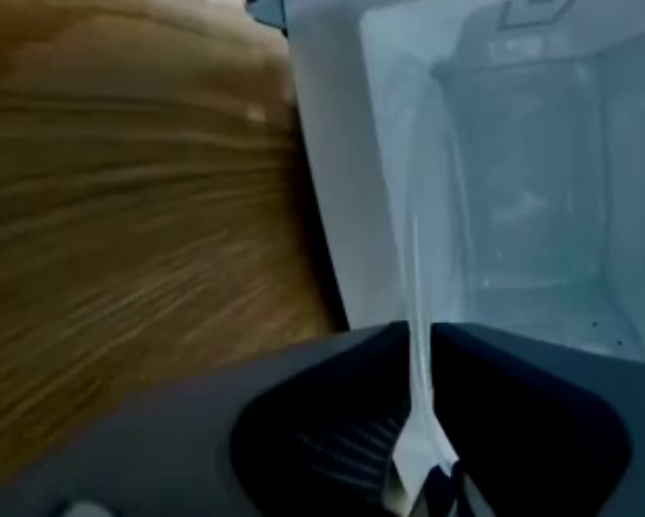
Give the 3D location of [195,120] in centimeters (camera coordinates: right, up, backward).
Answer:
(-3.9, 3.8, -8.8)

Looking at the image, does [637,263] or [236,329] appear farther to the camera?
[637,263]

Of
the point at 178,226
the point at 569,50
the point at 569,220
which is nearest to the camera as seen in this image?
the point at 178,226

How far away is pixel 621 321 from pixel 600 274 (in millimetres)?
77

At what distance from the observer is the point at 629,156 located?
18.7 centimetres

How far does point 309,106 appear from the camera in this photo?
100 mm

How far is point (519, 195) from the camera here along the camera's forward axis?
29.1 cm

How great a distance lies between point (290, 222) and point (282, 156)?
2.6 centimetres

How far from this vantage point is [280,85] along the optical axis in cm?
11.5

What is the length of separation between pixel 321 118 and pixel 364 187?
1.10 inches

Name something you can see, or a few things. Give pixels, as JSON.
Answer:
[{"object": "glass turntable plate", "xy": [422, 249]}]

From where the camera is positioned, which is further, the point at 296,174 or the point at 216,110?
the point at 296,174

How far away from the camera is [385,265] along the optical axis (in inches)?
4.61

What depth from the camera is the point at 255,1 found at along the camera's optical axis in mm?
78

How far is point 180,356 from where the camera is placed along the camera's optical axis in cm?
8.8

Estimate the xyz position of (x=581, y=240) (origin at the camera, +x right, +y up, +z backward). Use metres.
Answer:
(0.288, 0.003, -0.276)

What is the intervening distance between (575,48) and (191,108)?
0.333 meters

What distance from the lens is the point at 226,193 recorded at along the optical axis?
0.101 m
